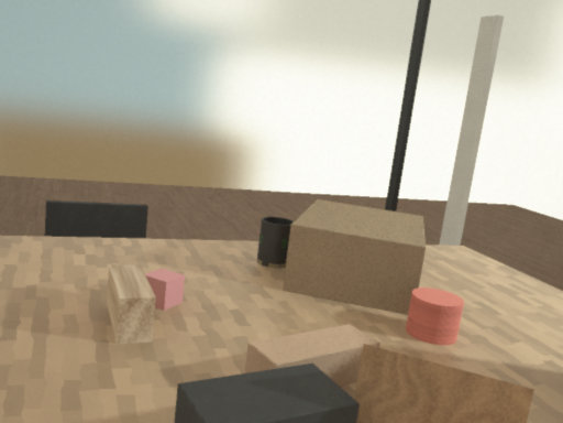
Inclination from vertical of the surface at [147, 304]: 0 deg
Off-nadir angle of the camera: 78 deg
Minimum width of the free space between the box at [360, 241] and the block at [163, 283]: 11.9 centimeters
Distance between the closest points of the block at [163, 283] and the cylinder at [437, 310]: 22.0 centimeters
